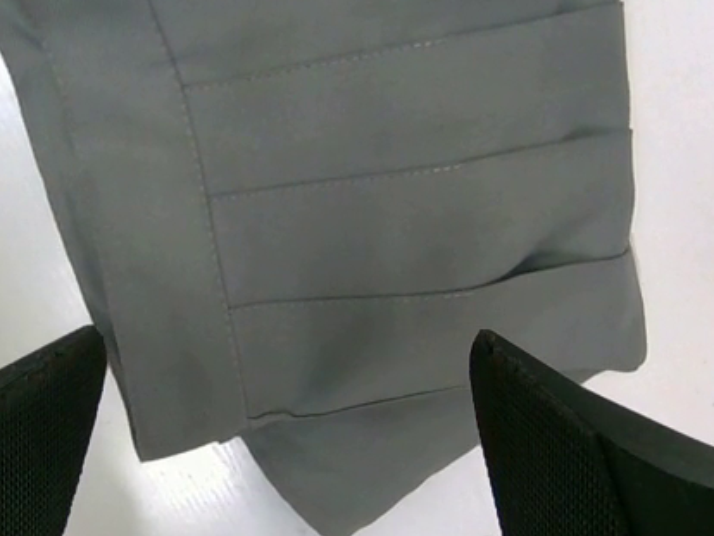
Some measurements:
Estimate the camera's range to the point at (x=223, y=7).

23.5 centimeters.

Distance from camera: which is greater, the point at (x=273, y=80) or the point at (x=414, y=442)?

The point at (x=414, y=442).

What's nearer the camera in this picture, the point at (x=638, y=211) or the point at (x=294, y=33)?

The point at (x=294, y=33).

